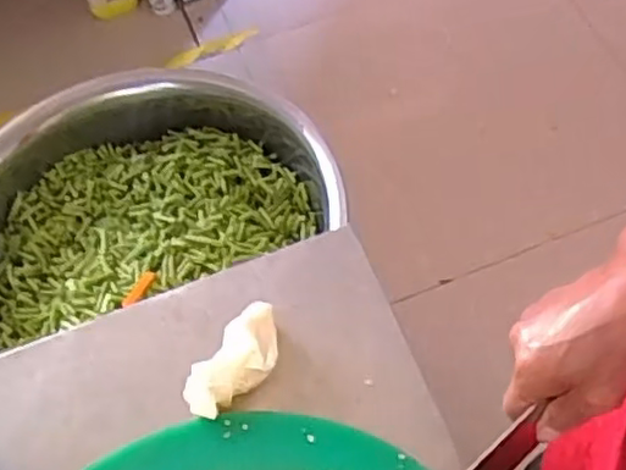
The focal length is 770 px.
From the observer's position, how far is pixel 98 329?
694 millimetres

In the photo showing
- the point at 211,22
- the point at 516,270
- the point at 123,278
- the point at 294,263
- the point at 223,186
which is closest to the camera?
the point at 294,263

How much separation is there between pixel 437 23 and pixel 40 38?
1.119 meters

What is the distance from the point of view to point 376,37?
86.49 inches

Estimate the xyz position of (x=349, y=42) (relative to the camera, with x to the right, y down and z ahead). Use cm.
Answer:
(10.4, -54.2, 216.6)

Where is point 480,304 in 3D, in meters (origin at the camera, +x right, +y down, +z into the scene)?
(0.345, 0.144, 1.558)

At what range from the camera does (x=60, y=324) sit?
1036 millimetres

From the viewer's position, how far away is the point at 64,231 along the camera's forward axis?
1164mm

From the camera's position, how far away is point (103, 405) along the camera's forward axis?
25.94 inches

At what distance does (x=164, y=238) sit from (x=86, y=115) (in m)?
0.295

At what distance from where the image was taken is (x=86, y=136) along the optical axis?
4.267 feet

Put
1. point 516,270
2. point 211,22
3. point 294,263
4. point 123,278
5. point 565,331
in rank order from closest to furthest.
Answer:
1. point 565,331
2. point 294,263
3. point 123,278
4. point 516,270
5. point 211,22

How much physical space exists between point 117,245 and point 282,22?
49.04 inches

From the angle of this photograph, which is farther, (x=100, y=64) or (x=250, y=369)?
(x=100, y=64)

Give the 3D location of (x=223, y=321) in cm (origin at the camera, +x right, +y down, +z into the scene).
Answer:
(-7.8, 7.6, 67.7)

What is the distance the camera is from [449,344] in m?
1.484

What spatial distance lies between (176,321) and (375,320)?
17.8 cm

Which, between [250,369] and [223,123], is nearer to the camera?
[250,369]

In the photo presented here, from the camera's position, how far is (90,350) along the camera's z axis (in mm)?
685

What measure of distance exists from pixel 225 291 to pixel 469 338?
0.898 meters

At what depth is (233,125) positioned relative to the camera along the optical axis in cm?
129.7

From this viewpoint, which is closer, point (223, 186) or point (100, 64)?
point (223, 186)

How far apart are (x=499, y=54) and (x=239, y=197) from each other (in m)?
1.428
